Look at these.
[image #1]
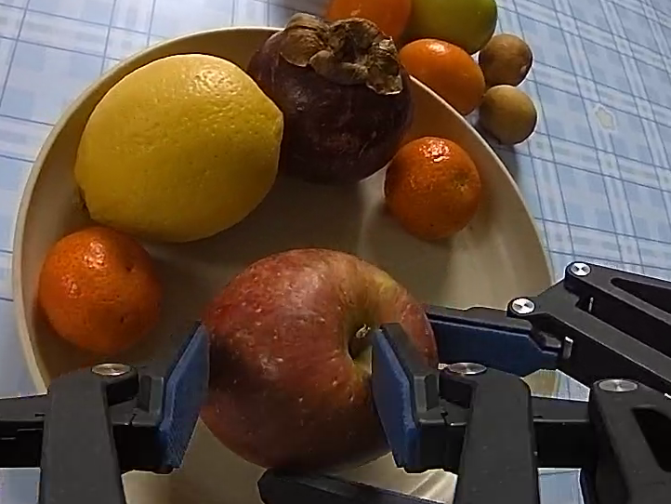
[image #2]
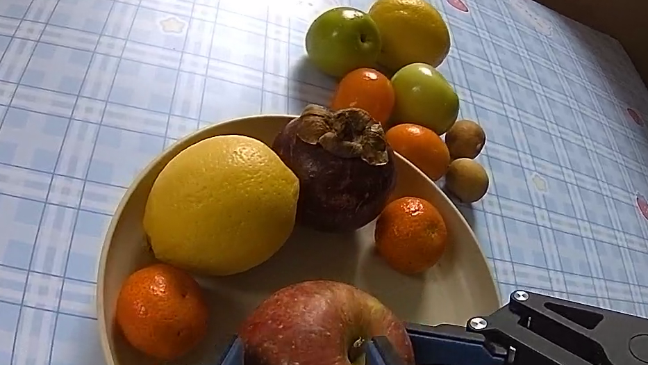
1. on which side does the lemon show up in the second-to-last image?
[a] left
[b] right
[a]
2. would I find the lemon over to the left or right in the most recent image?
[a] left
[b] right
[a]
